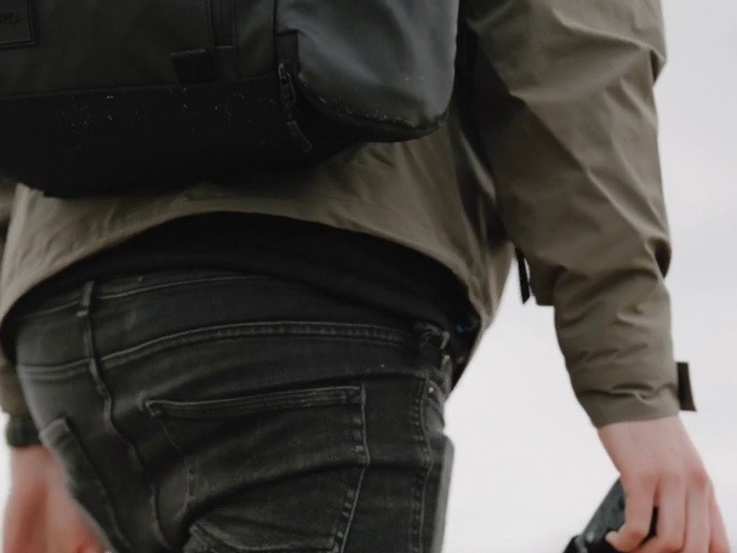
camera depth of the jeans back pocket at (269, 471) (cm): 166.7
